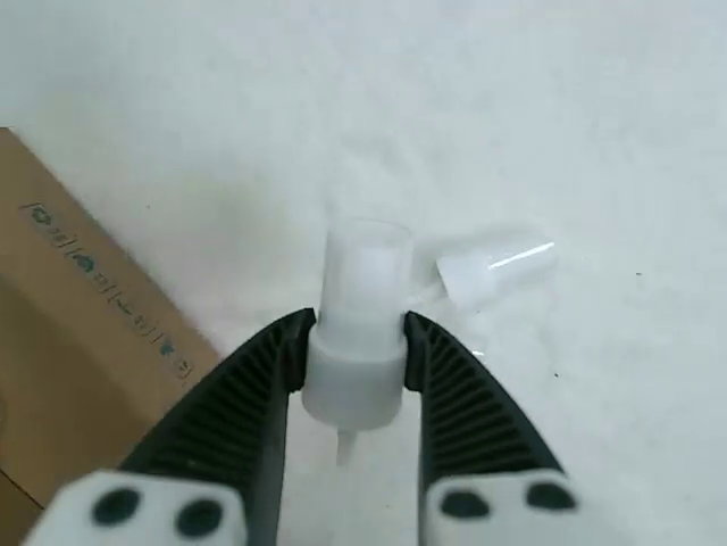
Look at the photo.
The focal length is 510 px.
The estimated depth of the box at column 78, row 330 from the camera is 17.8 cm.
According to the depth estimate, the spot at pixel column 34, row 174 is 21.2 cm from the camera.
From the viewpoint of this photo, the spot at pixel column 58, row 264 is 19.0 cm away.
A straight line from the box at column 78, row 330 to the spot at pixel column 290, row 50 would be 12.7 cm long.
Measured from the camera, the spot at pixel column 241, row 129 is 20.6 cm away.
